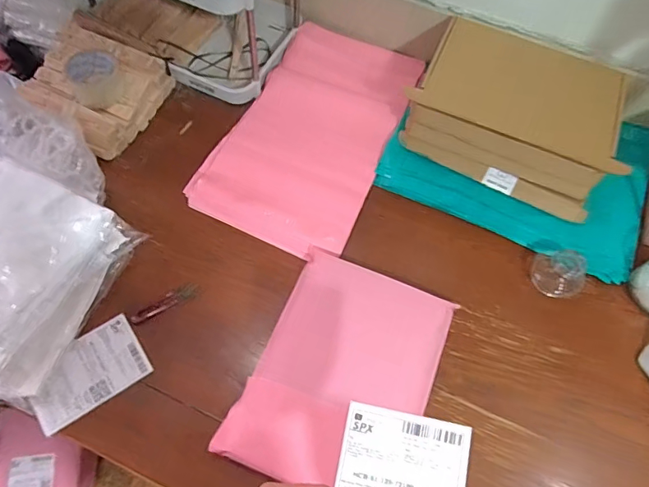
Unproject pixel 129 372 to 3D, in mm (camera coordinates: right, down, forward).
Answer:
(-272, 180, 647)

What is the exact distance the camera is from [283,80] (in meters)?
0.90

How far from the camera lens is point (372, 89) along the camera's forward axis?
89.8 centimetres

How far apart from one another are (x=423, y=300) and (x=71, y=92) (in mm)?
691

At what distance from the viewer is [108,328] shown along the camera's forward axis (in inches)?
26.46

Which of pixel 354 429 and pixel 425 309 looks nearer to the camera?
pixel 354 429

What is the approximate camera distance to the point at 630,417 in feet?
2.14

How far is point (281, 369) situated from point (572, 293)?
0.47m

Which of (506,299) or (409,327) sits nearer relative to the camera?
(409,327)

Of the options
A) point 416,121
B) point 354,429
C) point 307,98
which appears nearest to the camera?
point 354,429

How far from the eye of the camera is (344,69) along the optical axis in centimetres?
91.5

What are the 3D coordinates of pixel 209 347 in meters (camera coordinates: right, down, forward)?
(-0.168, 0.153, 0.680)

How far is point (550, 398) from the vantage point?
2.200ft

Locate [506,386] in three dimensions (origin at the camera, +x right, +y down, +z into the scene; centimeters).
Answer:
(26.1, 20.5, 66.9)

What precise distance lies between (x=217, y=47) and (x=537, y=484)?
92.8 cm

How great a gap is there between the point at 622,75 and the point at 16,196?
3.125 feet

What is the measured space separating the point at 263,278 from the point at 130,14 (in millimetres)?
612

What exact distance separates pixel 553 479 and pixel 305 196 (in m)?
0.55

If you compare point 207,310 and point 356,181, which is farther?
point 356,181

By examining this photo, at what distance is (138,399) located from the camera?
631mm

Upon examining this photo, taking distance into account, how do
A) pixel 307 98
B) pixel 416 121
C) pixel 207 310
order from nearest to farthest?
pixel 207 310 < pixel 416 121 < pixel 307 98

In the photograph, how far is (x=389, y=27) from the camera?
3.000 feet

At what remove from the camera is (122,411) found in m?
0.62
